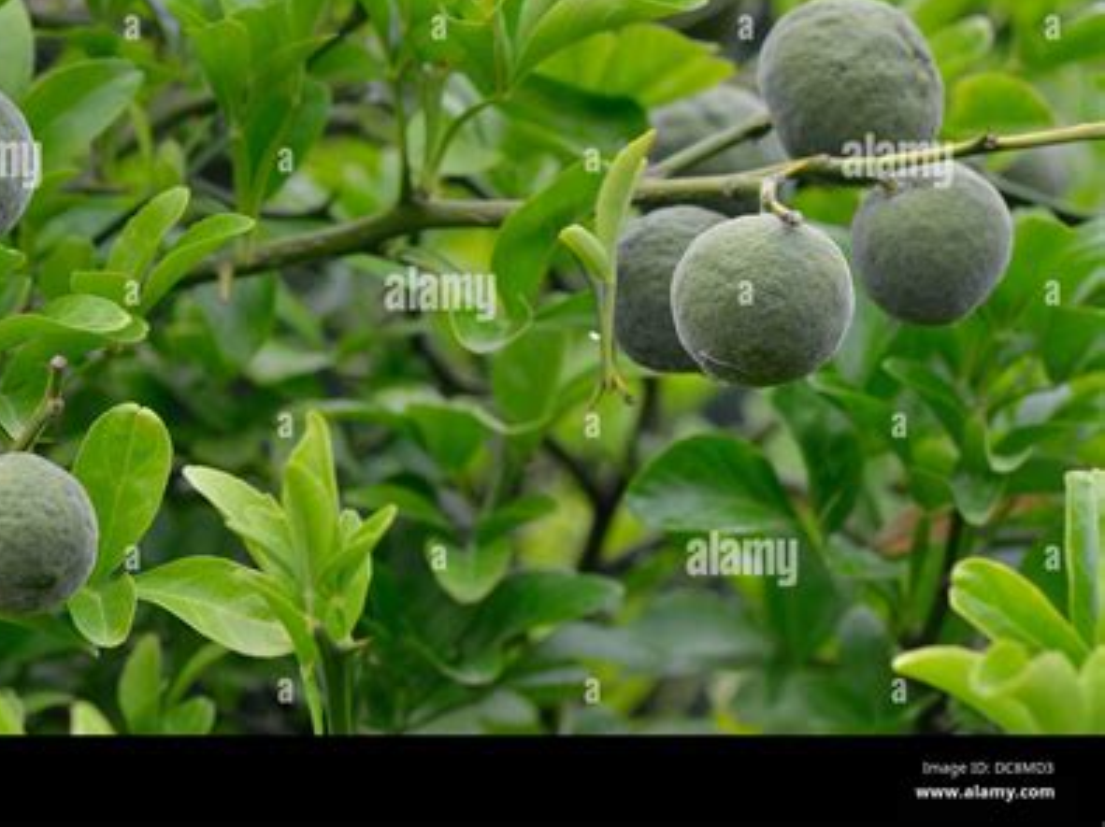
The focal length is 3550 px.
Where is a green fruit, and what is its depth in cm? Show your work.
Pixel: (761, 301)
Opposite edges: (671, 306), (851, 292)
Span in pixels = √((851 − 671)² + (306 − 292)²) = 181 px
True span ≈ 3.8 cm
Depth = focal length × true span ÷ span in pixels = 3550 × 3.8 ÷ 181 = 74.5 cm
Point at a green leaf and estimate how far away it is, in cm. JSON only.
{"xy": [609, 9], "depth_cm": 81.1}
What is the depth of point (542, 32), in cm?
82.3
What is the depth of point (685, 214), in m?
0.798
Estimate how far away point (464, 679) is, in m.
0.908
